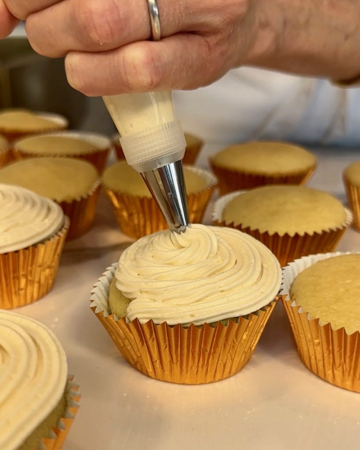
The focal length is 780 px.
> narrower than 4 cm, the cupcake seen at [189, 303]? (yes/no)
No
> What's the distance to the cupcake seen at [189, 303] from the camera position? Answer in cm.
27.7 cm
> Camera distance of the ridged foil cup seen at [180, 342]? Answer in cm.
27.9 cm
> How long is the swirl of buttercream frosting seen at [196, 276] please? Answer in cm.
6.0 cm
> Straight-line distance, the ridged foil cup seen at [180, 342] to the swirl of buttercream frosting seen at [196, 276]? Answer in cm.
2.5 cm
